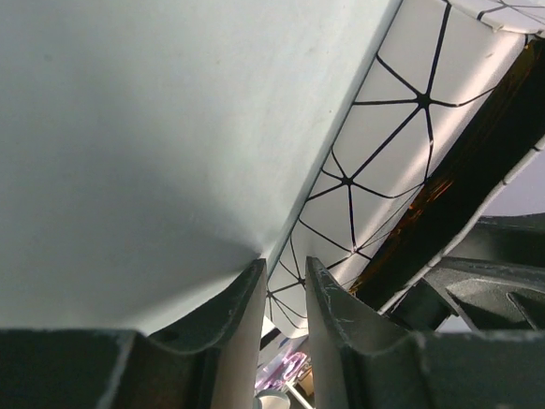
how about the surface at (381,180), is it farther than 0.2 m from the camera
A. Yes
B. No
B
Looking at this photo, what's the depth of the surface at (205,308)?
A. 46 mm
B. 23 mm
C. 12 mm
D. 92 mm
D
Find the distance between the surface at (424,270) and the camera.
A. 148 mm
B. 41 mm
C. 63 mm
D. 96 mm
A
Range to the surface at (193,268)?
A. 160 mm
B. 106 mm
B
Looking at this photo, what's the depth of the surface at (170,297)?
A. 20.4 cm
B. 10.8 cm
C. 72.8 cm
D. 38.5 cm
B
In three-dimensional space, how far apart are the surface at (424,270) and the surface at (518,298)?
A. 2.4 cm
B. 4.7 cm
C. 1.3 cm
B
